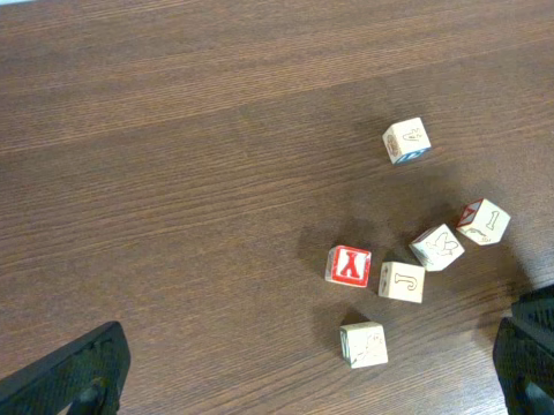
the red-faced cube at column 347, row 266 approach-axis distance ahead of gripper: 7.4 inches
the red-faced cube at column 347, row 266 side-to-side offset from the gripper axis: 1.1 inches to the right
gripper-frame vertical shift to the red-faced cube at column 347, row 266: 4.3 inches down
